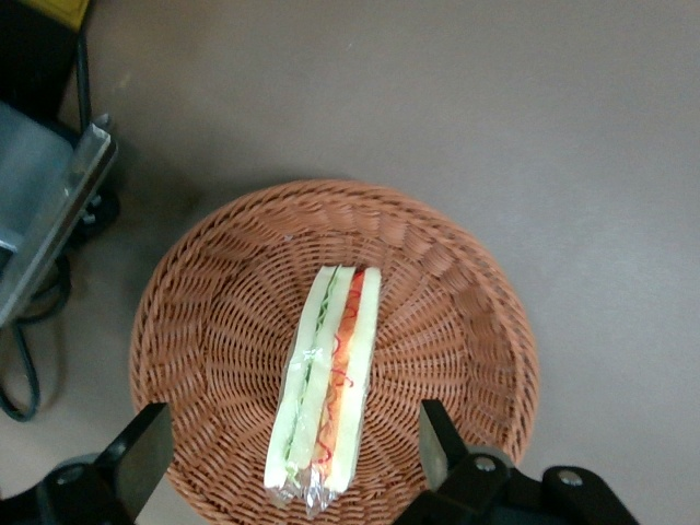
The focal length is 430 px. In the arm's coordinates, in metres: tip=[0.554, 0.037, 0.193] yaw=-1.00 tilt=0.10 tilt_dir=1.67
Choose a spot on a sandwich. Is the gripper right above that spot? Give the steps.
Sandwich: at (326, 386)
Going straight down, the gripper lands at: (349, 325)
Offset right in the picture: about -0.013 m
Offset up in the picture: about -0.031 m
Picture right, in the arm's axes = (cos(yaw), sin(yaw)) = (cos(-1.00), sin(-1.00)) = (0.540, -0.841)
Picture up, in the arm's axes = (-sin(yaw), cos(yaw)) = (0.841, 0.540)
Move = offset right * picture right + offset up * picture up = -0.013 * (0.540, -0.841) + (-0.031) * (0.841, 0.540) = (-0.033, -0.006) m
New position = tip + move = (0.554, 0.037) + (-0.033, -0.006) = (0.521, 0.031) m
Length of the move = sqrt((-0.033)^2 + (-0.006)^2) = 0.034 m
Lined up (within 0.02 m)? 0.034 >= 0.02, so no
